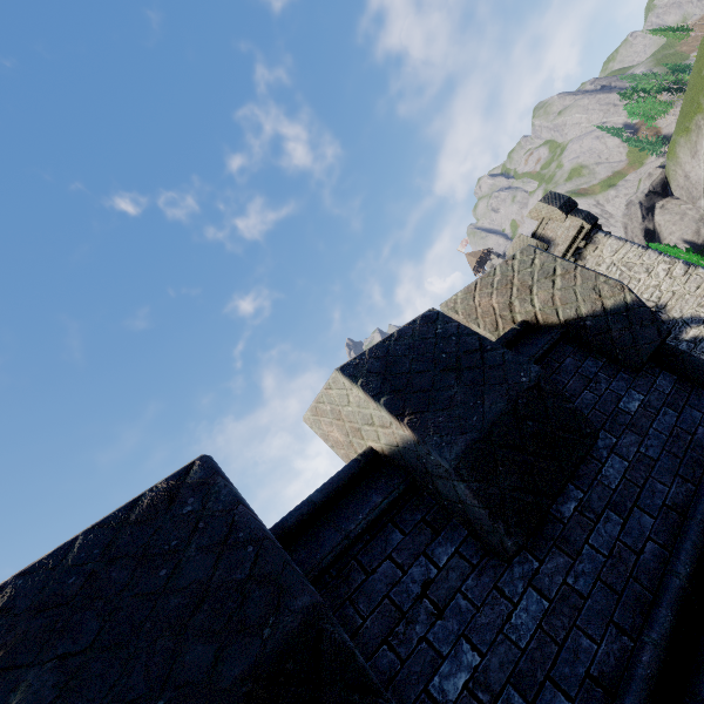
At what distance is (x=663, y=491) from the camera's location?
9.95 ft

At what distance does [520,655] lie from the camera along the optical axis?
2.21 m

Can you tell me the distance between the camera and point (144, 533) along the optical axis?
2.09 meters

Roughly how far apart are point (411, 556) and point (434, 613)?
13.5 inches

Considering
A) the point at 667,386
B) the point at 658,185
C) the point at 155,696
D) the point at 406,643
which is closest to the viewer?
the point at 155,696

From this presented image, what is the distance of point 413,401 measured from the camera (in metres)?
2.88

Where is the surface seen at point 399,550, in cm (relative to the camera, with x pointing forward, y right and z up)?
(259, 33, -138)

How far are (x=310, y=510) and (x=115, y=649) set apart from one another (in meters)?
1.34

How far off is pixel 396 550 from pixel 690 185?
91.3m

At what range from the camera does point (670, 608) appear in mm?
2381

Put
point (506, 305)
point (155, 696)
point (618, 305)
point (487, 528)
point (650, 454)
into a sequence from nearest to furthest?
point (155, 696) → point (487, 528) → point (650, 454) → point (618, 305) → point (506, 305)

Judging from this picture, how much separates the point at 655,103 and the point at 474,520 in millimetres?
99931

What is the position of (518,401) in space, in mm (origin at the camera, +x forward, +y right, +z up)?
(2967, 1304, -396)

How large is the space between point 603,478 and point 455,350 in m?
1.56

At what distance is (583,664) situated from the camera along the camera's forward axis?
2.20 metres

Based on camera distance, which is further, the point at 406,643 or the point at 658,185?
the point at 658,185

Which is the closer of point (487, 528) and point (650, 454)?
point (487, 528)

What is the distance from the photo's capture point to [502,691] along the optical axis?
2.09 metres

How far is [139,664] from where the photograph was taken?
168 centimetres

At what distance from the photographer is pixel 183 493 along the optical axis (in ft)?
7.44

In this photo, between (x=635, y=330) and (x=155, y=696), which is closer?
(x=155, y=696)

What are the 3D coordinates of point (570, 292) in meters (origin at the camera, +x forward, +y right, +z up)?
(4.42, 2.55, 0.68)

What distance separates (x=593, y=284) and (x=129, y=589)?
500 cm
